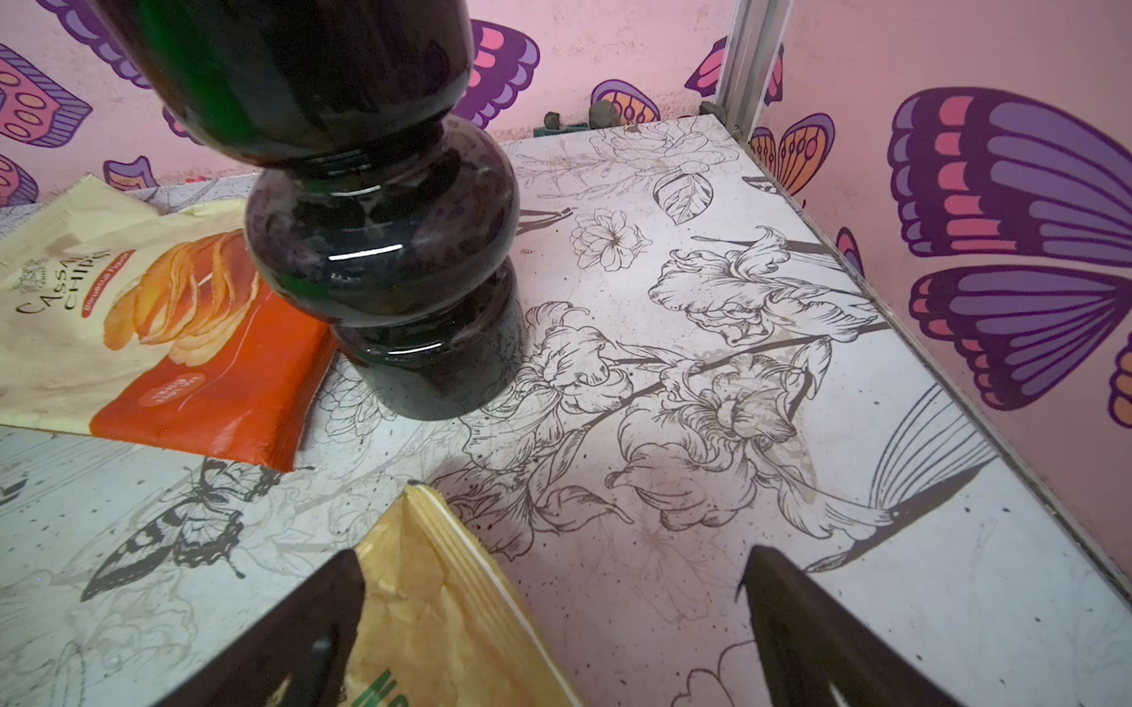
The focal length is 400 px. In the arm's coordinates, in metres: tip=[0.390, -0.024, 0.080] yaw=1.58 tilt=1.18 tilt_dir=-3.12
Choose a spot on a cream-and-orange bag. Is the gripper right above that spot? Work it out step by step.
Cream-and-orange bag: at (155, 349)
Going straight down, the gripper lands at: (565, 625)
Error right in the picture ≈ -0.231 m
Error up in the picture ≈ 0.120 m
Picture right, in the arm's axes = (cos(yaw), sin(yaw)) = (cos(1.58), sin(1.58)) = (-0.009, 1.000)
Picture up, in the arm's axes = (-sin(yaw), cos(yaw)) = (-1.000, -0.009)
Move = error right * picture right + error up * picture up = -0.231 * (-0.009, 1.000) + 0.120 * (-1.000, -0.009) = (-0.118, -0.232) m
Goal = tip + move = (0.390, -0.024) + (-0.118, -0.232) = (0.272, -0.256) m
Length of the move = sqrt((-0.118)^2 + (-0.232)^2) = 0.260 m
Lined up (within 0.02 m)? 0.260 >= 0.02, so no
